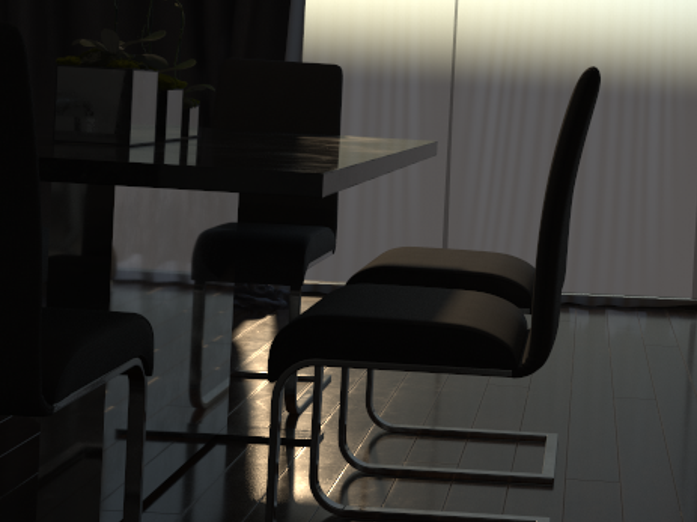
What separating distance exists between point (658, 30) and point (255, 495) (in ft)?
10.7

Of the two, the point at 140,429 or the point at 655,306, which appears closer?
the point at 140,429

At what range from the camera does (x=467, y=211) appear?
568cm

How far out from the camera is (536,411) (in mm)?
3819

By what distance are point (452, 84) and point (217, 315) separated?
2.51 metres

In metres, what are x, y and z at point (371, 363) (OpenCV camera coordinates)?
(0.04, 0.18, 2.44)

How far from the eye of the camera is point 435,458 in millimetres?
3331

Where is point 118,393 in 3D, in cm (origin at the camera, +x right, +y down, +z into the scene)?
(-44, 25, 273)

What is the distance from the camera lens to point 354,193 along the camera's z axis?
5727mm

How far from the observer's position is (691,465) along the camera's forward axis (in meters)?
3.29

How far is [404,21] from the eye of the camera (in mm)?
5577

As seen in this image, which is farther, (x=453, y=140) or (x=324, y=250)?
(x=453, y=140)

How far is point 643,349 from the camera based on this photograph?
477 cm

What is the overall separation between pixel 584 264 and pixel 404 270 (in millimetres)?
2708

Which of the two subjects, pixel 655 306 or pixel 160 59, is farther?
pixel 655 306

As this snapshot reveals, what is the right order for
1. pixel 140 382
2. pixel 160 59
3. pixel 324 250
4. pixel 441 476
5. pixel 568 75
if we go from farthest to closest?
pixel 568 75 → pixel 324 250 → pixel 441 476 → pixel 160 59 → pixel 140 382

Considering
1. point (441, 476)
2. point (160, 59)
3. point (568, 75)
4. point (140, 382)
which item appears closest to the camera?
point (140, 382)

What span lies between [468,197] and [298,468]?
103 inches

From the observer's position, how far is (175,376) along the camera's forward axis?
309 centimetres

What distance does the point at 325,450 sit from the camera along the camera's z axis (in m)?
3.39

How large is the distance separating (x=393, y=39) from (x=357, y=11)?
7.7 inches

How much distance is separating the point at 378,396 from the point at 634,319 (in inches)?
71.3

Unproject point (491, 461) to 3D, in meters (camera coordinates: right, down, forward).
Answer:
(0.35, 0.49, 3.31)
